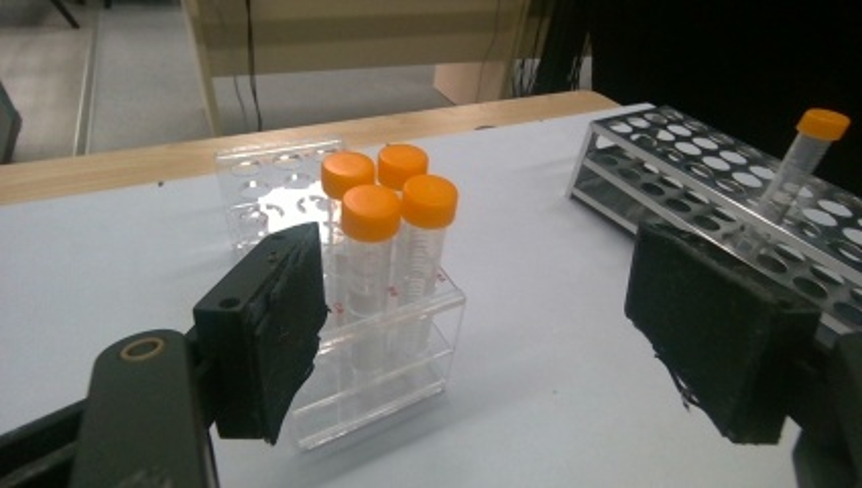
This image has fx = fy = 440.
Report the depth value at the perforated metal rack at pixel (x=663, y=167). 12.3 in
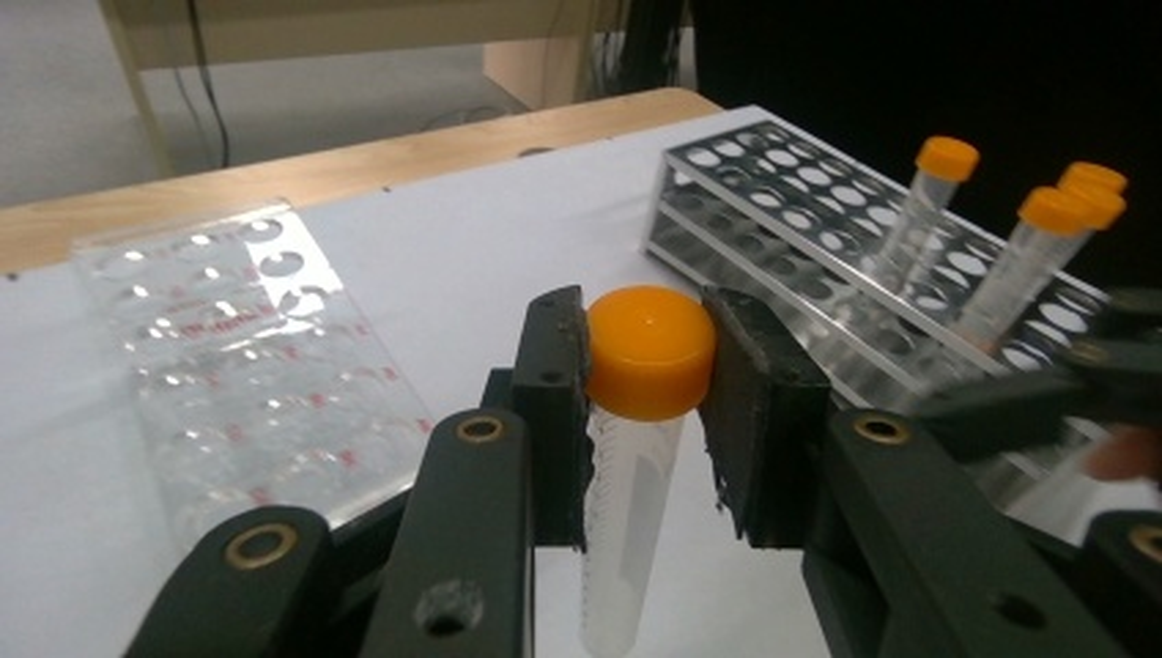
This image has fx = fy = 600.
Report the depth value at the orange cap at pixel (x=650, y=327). 3.6 in
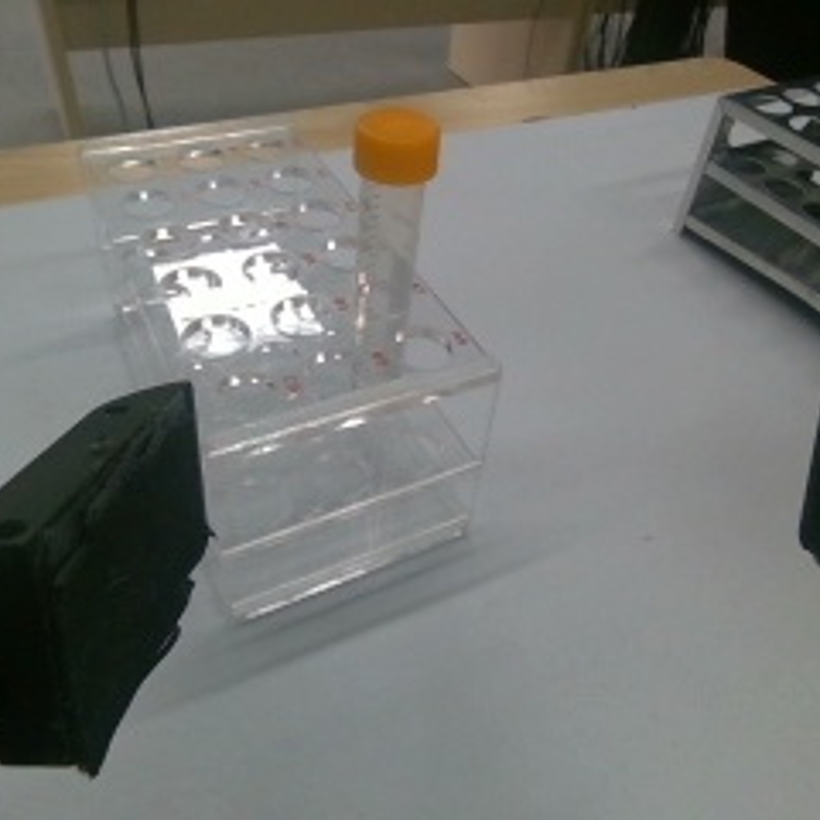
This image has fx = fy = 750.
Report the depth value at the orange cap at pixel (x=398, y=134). 6.9 in
